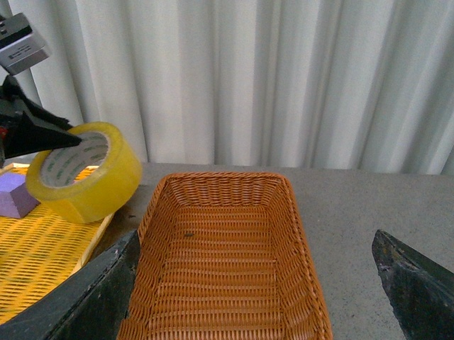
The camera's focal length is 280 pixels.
Q1. In the wrist view, how should the gripper be shifted to sit in line with the basket located at column 225, row 272 (inches)? Answer in a sentence.
A1. Adjust 0.4 inches to the left and 10.4 inches down.

Q2. Robot self-check: advance 3 inches in gripper direction; still short of the basket located at column 225, row 272?
A2. yes

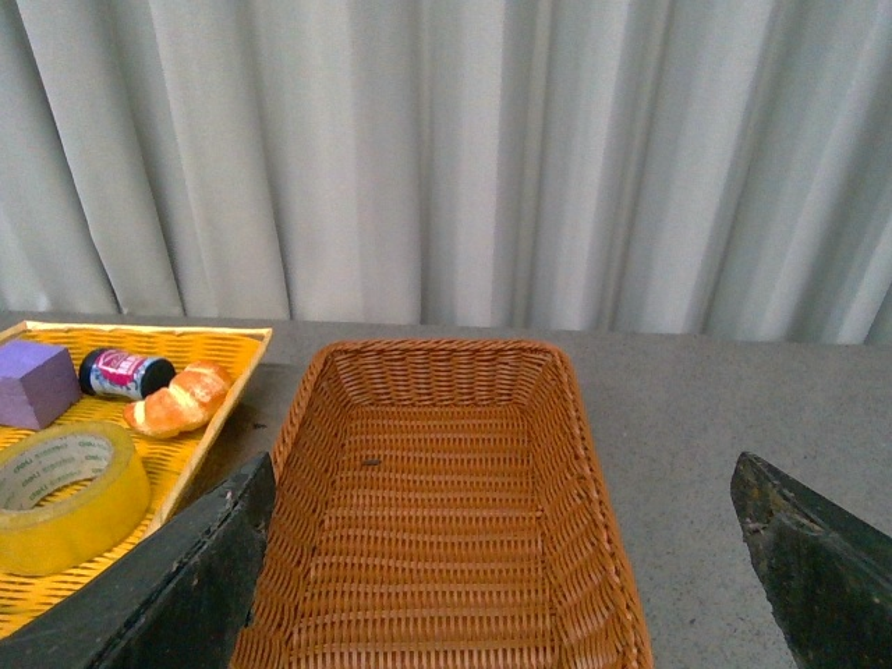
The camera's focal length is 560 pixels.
Q3. In the wrist view, how should the gripper be shifted to sit in line with the tape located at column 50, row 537 (inches)? Answer in a sentence.
A3. Adjust 11.1 inches to the left and 9.4 inches down.

Q4. Robot self-check: advance 4.1 inches in gripper direction; still short of the tape?
A4. yes

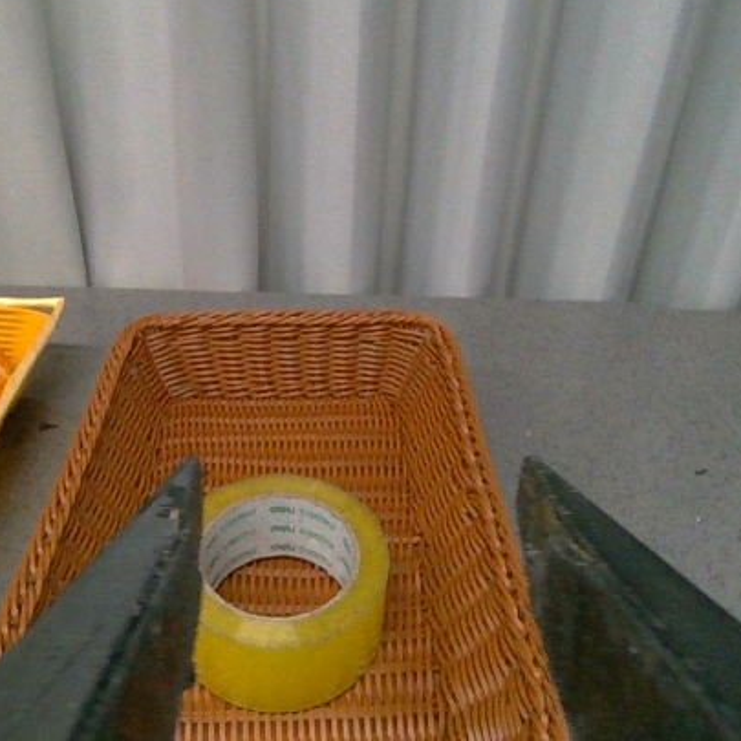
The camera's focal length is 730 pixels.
Q5. In the wrist view, how should the gripper be shifted to sit in line with the tape (inches)? Answer in a sentence.
A5. Adjust 0.7 inches to the left and 9.2 inches down.

Q6. Robot self-check: advance 2.3 inches in gripper direction; still short of the tape?
A6. yes

